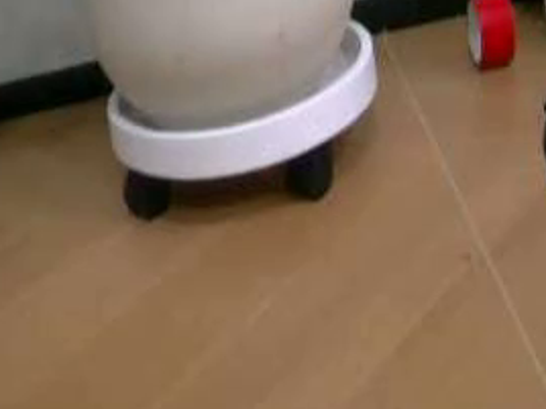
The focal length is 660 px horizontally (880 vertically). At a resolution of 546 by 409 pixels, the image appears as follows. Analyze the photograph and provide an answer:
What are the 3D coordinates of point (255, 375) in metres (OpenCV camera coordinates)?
(-0.019, 0.122, 0.651)

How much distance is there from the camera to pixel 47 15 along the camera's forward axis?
1.294 metres

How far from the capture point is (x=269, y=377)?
645mm

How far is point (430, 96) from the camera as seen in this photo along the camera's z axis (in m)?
1.053

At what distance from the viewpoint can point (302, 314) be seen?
712 millimetres

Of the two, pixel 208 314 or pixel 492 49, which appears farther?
pixel 492 49

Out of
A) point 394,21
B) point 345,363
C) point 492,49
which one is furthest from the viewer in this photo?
point 394,21

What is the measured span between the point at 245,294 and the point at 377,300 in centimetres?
14.5

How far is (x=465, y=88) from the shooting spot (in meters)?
1.047

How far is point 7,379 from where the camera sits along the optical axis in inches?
27.62

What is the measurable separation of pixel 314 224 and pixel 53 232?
0.380 m

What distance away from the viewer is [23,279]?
2.787 ft

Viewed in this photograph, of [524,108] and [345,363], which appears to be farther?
[524,108]

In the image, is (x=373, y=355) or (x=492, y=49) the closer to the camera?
(x=373, y=355)

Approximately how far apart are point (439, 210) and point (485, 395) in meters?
0.247

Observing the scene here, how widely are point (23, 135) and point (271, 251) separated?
0.683 m

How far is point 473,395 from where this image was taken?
59.4 cm

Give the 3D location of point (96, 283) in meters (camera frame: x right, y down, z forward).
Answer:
(-0.221, 0.074, 0.815)

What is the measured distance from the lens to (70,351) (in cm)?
72.5

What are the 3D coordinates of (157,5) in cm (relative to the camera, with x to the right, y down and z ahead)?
(-13.6, -17.7, 75.7)

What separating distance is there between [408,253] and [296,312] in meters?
0.140

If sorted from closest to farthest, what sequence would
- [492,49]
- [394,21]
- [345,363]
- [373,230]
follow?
[345,363], [373,230], [492,49], [394,21]

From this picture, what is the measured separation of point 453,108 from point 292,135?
1.013 ft
